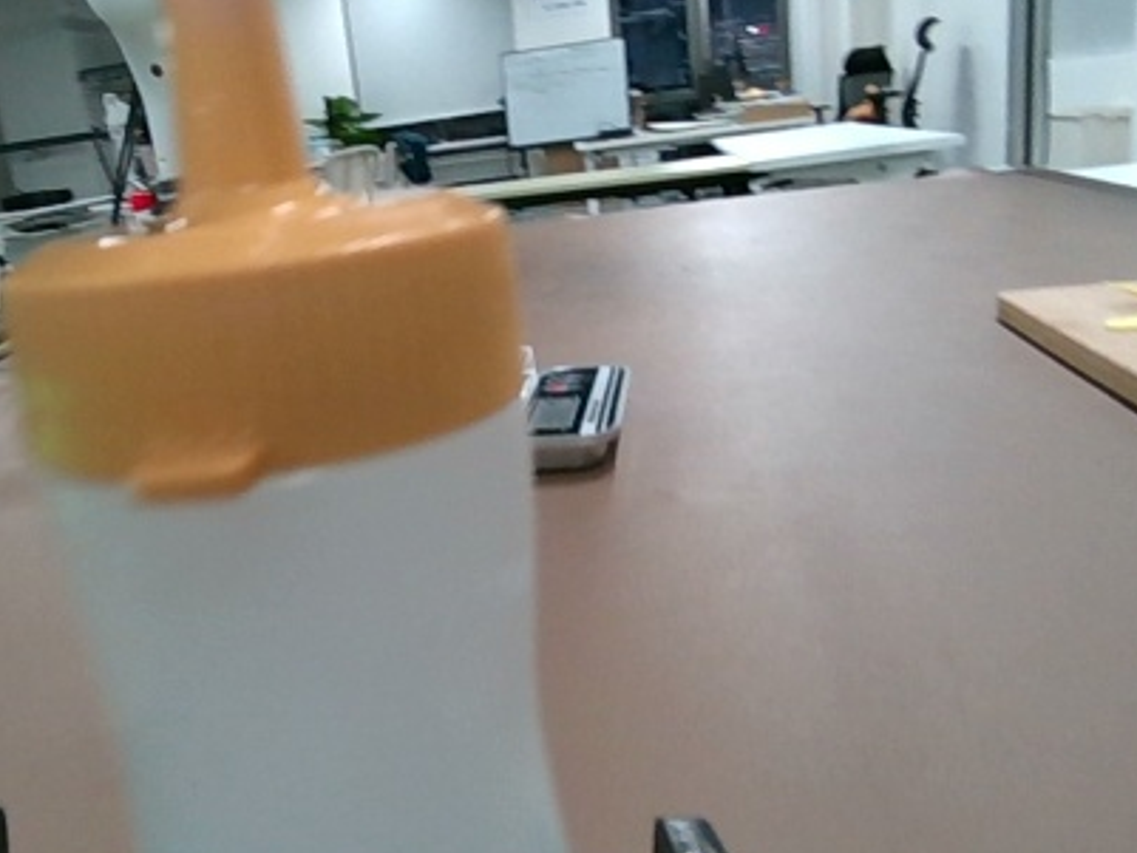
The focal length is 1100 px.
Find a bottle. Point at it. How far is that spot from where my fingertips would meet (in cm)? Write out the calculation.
Where the fingertips would meet: at (340, 837), depth ≈ 16.4 cm
Bottle: at (270, 389), depth ≈ 8.9 cm
Ahead = object depth − fingertip depth = 8.9 − 16.4 = -7.5 cm
Right of the fingertips ≈ -0.1 cm
Down from the fingertips ≈ -6.4 cm
Distance = √(ahead² + right² + down²) = √((-7.5)² + (-0.1)² + (-6.4)²) = 9.9 cm
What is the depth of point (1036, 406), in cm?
52.9
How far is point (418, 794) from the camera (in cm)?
11.1
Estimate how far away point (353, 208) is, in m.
0.093
